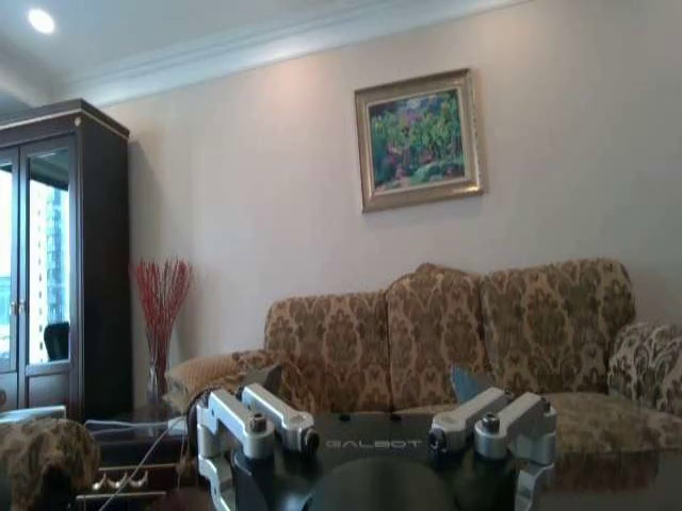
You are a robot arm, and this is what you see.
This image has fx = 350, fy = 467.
**Question:** What's the range from the camera to pixel column 538, row 329 in feet? Answer in JSON.
**Answer:** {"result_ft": 5.9}

**Question:** which one closer to camera, pixel column 346, row 252 or pixel column 80, row 450? Answer in JSON.
**Answer:** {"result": "pixel column 80, row 450"}

**Question:** Depth estimate for pixel column 82, row 390, please. Give it in feet. Answer in JSON.
**Answer:** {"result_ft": 7.1}

**Question:** how far pixel column 346, row 252 from pixel column 538, row 329
Give it in feet. Answer in JSON.
**Answer:** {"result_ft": 3.9}

**Question:** Depth of pixel column 628, row 262 from the viewer in feet? Answer in JSON.
**Answer:** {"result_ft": 6.8}

**Question:** I want to know how far pixel column 493, row 20 is from the camera. Give it in feet. Answer in JSON.
**Answer:** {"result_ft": 7.6}

**Question:** the depth at pixel column 46, row 244 in feet? Answer in JSON.
**Answer:** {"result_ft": 7.6}

